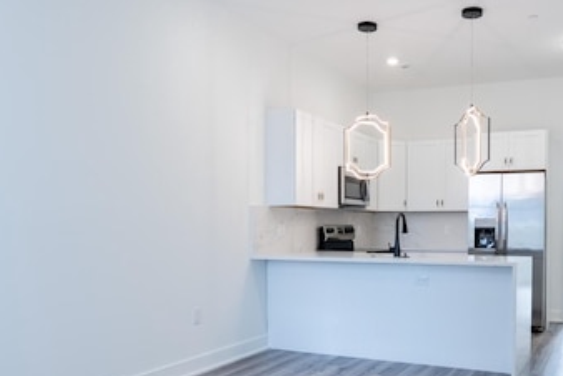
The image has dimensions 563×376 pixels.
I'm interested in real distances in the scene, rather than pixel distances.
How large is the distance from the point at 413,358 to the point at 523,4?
302 centimetres

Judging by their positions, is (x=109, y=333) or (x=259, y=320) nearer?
(x=109, y=333)

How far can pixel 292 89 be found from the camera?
241 inches

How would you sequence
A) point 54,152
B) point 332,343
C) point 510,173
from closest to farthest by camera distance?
1. point 54,152
2. point 332,343
3. point 510,173

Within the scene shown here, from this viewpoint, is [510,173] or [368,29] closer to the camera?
[368,29]

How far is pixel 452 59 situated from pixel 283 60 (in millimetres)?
1793

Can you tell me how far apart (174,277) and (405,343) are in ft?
6.37

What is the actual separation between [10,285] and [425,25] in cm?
384

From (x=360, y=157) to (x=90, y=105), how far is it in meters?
3.59

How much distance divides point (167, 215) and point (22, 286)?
1209 millimetres

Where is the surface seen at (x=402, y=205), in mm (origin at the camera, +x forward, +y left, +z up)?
(7371, -1545, -220)

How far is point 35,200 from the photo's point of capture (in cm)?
361

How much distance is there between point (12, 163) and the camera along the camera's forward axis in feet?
11.5

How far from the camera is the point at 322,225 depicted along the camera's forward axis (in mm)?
6704

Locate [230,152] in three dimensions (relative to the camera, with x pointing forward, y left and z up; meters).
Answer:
(5.18, 0.41, 0.29)

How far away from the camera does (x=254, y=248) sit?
539 cm

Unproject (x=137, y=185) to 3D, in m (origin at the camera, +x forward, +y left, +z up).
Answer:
(4.27, 0.96, 0.00)

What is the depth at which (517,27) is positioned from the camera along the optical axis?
5157 mm

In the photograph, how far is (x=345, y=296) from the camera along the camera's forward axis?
16.6 ft

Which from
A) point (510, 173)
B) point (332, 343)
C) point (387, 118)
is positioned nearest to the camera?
point (332, 343)

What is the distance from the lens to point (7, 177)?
3.49 metres

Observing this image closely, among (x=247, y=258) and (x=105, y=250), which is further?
(x=247, y=258)

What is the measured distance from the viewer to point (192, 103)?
478cm
